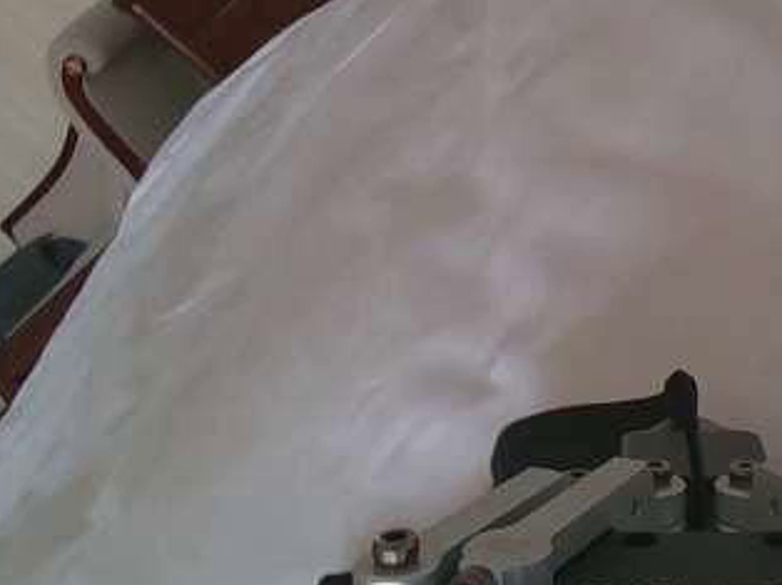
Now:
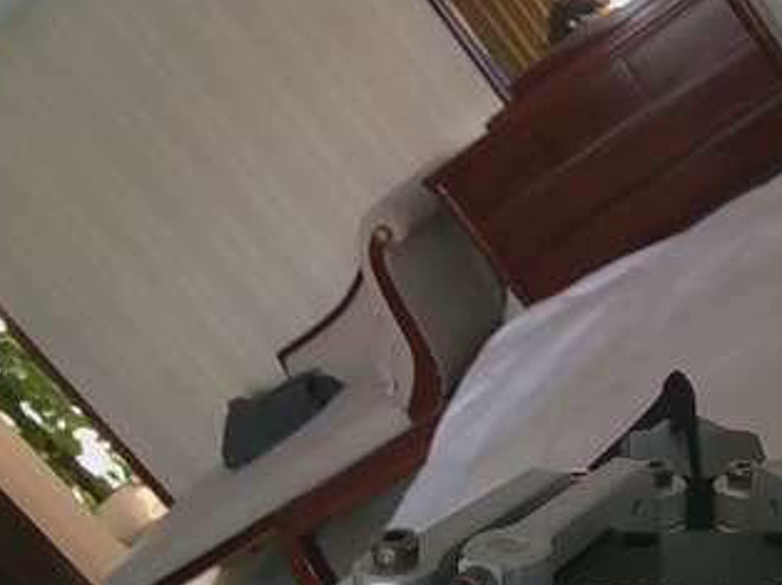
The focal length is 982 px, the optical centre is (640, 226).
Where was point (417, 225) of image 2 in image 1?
[115, 51]
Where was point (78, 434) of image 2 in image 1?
out of view
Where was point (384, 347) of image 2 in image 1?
[114, 192]
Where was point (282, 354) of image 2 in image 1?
[6, 224]
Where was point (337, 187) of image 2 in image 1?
[21, 30]
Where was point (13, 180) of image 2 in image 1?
out of view
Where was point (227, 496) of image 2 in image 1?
out of view
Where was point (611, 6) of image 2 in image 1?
out of view
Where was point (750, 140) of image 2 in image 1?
out of view
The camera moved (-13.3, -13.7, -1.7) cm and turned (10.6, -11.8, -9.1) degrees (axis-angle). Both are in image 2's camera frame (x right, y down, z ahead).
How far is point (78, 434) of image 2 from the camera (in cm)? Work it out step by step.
Same point in image 1: out of view, so can't triangulate
Depth ≈ 508.4 cm
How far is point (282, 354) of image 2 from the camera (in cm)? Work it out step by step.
Same point in image 1: (6, 224)
Lens distortion: too large to triangulate
Depth ≈ 387.6 cm
